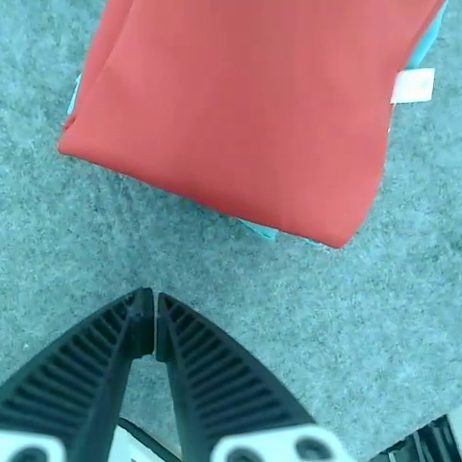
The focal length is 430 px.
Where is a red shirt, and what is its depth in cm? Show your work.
Location: (251, 106)
Edge pixels: (99, 29), (389, 125)
Span in the image = √((389 - 99)² + (125 - 29)²) = 305 px
Physical span ≈ 14.4 cm
Depth = focal length · physical span / span in the image = 430 · 14.4 / 305 = 20.3 cm
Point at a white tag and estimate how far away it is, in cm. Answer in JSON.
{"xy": [413, 86], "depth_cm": 20.0}
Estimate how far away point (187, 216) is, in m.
0.264
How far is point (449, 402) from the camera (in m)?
0.288
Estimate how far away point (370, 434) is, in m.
0.276
